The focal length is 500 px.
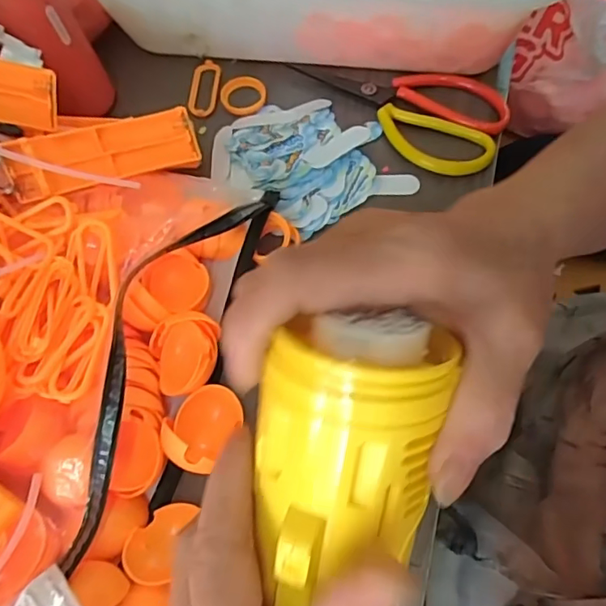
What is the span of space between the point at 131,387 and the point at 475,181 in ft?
0.885

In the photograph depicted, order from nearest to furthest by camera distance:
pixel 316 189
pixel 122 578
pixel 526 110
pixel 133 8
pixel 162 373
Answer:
pixel 122 578 < pixel 162 373 < pixel 316 189 < pixel 133 8 < pixel 526 110

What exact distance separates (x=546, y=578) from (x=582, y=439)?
0.232ft

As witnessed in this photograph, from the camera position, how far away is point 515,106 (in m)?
0.623

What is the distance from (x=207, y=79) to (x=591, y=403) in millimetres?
382

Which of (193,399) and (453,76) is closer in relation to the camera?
(193,399)

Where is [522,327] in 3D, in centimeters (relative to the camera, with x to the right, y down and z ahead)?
(6.6, 0.8, 14.4)

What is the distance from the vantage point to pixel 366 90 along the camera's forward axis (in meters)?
0.395

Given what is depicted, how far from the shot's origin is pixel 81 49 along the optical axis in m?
0.393

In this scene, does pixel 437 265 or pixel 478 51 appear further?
pixel 478 51

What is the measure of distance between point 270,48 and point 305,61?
0.028 m

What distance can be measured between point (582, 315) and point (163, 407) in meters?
0.349

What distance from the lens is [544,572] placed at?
0.745ft

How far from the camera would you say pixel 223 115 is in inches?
16.33

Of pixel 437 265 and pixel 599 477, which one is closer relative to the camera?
pixel 437 265

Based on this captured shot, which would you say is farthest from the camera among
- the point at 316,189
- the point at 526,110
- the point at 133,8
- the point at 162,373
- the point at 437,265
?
the point at 526,110

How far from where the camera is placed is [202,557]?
0.459 feet

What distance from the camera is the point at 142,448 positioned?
0.280 m

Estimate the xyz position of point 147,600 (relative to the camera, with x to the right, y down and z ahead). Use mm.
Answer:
(-76, 149, 252)

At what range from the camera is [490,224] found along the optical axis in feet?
0.549

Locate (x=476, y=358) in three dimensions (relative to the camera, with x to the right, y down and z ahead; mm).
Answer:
(51, 16, 140)

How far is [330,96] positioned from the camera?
1.356 ft

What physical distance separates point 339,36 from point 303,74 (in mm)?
45
